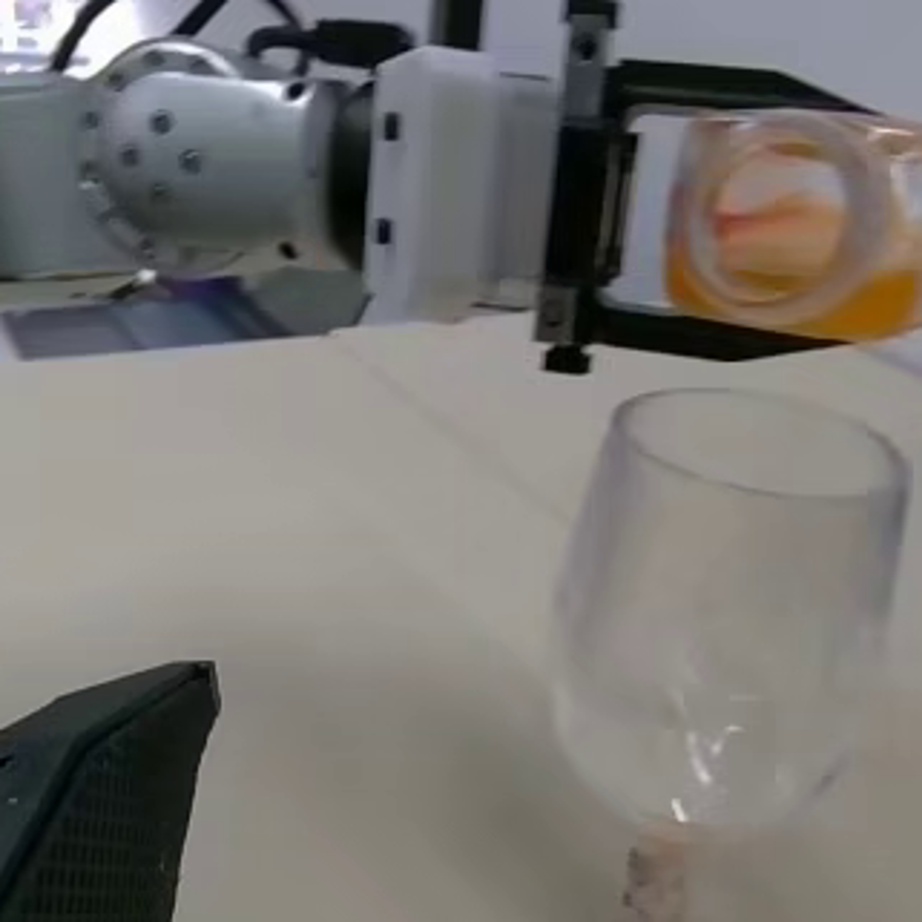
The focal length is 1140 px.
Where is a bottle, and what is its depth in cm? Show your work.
Location: (817, 225)
Opposite edges: (812, 335), (832, 114)
Apparent span = sqrt((832 - 812)^2 + (335 - 114)^2) = 222 px
Real span ≈ 4.3 cm
Distance = focal length * real span / apparent span = 1140 * 4.3 / 222 = 22.1 cm
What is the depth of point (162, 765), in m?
0.088
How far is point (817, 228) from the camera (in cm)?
22.5
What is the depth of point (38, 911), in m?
0.067
